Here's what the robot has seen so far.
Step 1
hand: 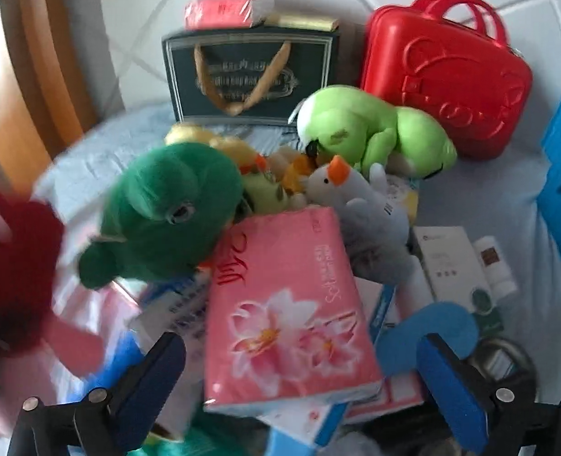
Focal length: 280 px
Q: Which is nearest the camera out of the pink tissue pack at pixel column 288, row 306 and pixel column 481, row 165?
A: the pink tissue pack at pixel column 288, row 306
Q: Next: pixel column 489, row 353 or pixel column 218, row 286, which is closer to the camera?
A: pixel column 218, row 286
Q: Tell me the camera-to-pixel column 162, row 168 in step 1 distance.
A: approximately 5.0 inches
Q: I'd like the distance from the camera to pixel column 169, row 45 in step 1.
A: approximately 13.0 inches
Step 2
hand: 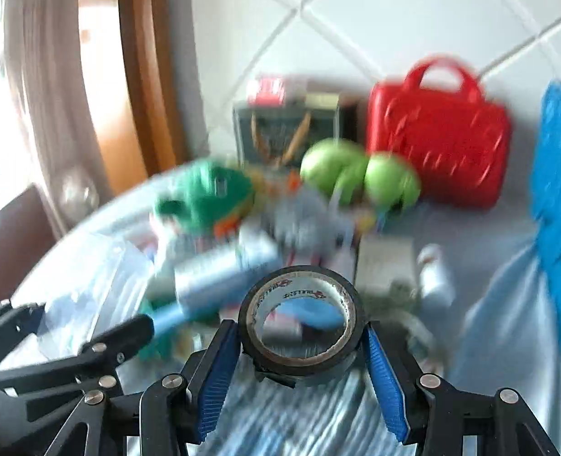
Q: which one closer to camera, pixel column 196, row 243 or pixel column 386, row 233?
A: pixel column 196, row 243
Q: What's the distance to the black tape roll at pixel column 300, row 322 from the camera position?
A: approximately 10.5 inches
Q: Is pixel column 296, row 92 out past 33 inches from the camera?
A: no
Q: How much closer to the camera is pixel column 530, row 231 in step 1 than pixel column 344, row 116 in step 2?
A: 9.0 inches
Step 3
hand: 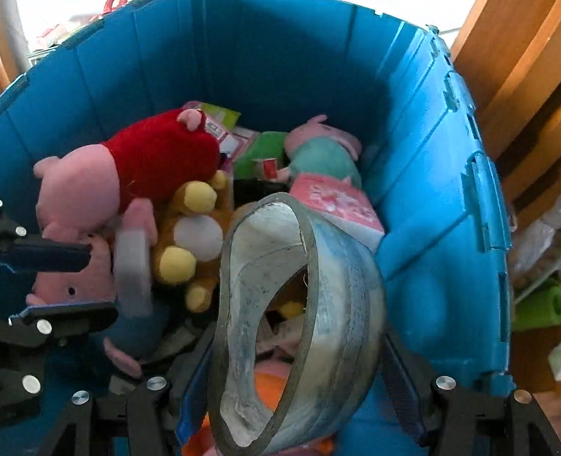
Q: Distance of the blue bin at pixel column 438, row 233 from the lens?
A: approximately 5.5 inches
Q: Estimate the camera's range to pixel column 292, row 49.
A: approximately 14.0 inches
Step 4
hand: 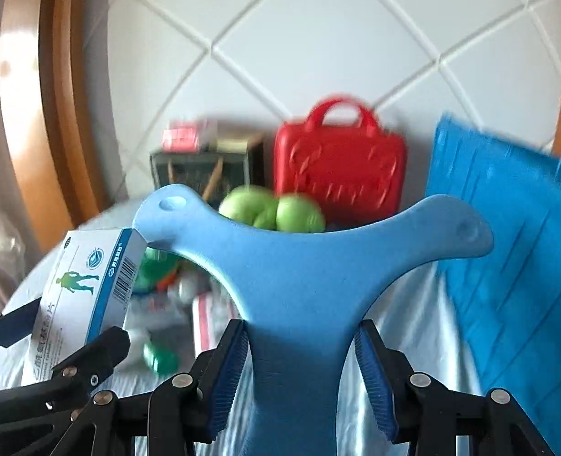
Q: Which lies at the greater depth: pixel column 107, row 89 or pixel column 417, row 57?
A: pixel column 107, row 89
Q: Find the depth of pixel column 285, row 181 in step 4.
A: approximately 23.1 inches
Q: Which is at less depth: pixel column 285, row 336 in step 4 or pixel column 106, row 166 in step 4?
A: pixel column 285, row 336 in step 4
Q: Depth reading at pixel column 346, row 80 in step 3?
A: approximately 14.7 inches
